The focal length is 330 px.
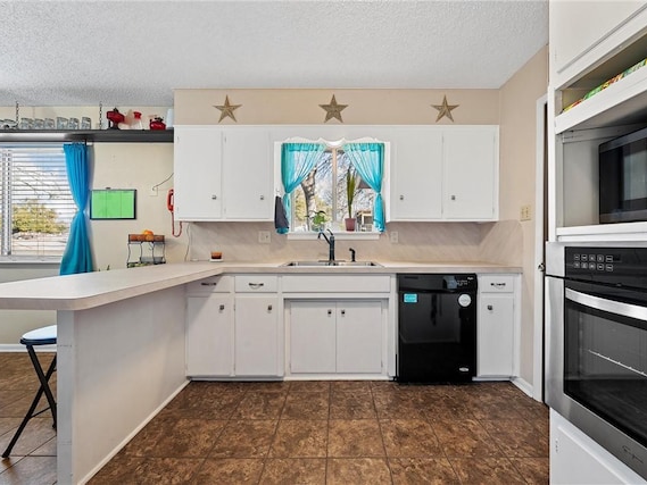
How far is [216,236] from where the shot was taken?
3.30 meters

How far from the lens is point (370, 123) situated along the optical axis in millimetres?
3040

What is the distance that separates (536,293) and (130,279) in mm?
2640

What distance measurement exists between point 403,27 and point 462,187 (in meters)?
1.40

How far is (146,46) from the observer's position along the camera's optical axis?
2.44 meters

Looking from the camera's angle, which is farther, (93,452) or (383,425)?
(383,425)

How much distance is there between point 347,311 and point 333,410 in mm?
728

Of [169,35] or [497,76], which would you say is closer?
[169,35]

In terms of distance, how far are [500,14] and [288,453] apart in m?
2.86

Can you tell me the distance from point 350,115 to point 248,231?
4.88 ft

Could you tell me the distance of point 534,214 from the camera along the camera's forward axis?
2353 millimetres

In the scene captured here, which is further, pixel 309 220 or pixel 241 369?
pixel 309 220

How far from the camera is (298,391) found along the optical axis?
2.47 meters

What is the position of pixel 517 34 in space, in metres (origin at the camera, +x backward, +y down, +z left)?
(-2.18, -1.42, -1.33)

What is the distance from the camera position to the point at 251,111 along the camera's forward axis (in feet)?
10.1

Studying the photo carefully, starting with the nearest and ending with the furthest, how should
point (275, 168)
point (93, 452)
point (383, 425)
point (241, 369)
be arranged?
point (93, 452), point (383, 425), point (241, 369), point (275, 168)

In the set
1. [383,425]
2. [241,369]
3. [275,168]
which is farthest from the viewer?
[275,168]

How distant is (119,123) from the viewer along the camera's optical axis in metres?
3.37

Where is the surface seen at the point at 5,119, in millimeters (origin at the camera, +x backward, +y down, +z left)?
(-3493, -1261, 3264)

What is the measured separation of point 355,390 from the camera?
2.47 meters

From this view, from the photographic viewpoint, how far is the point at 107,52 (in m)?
2.54

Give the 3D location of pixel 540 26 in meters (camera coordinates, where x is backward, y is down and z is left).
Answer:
(-2.10, -1.42, -1.43)

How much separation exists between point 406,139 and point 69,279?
2.63 meters
